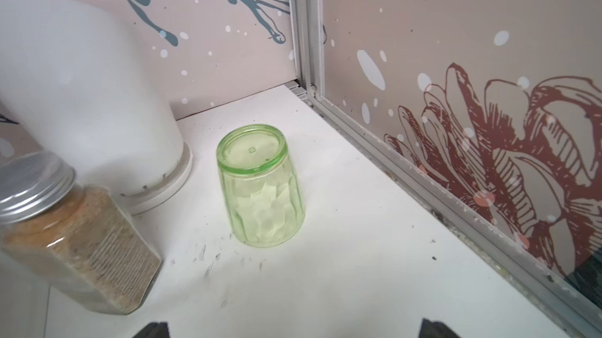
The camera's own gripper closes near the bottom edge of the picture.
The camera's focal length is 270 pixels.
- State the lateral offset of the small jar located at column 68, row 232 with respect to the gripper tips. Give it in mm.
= left by 128
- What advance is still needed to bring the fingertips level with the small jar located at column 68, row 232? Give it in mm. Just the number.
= 59
